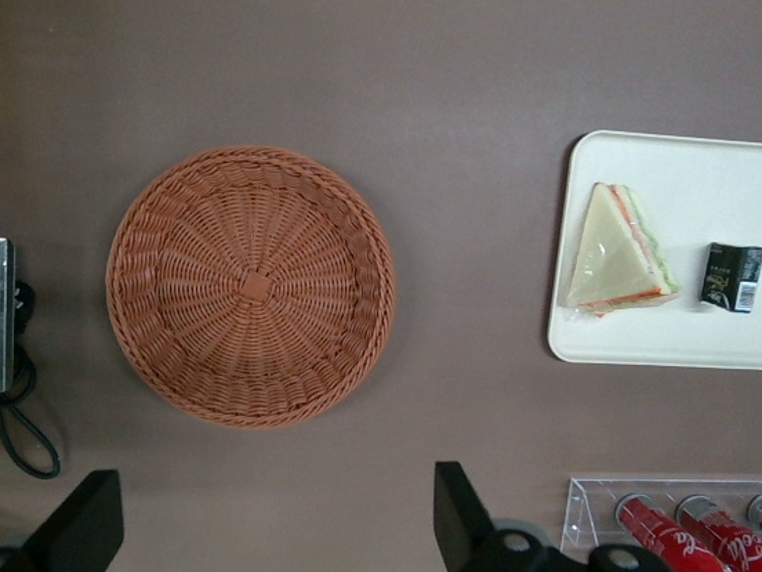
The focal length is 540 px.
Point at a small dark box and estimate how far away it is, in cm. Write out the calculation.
Pixel: (732, 265)
Edges: (725, 308), (737, 247)
Span in the image = √((737 − 725)² + (308 − 247)²) = 62 px
True span ≈ 6.9 cm
Distance = focal length × true span / span in the image = 540 × 6.9 / 62 = 60.1 cm
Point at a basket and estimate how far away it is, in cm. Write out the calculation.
Pixel: (250, 275)
Edges: (106, 287), (394, 287)
Span in the image = 394 − 106 = 288 px
True span ≈ 29.2 cm
Distance = focal length × true span / span in the image = 540 × 29.2 / 288 = 54.8 cm
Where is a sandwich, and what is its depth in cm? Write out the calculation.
Pixel: (621, 268)
Edges: (581, 243), (667, 263)
Span in the image = √((667 − 581)² + (263 − 243)²) = 88 px
True span ≈ 9.5 cm
Distance = focal length × true span / span in the image = 540 × 9.5 / 88 = 58.3 cm
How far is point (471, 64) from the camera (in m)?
0.57
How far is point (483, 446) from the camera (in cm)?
65.6
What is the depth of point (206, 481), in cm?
64.3
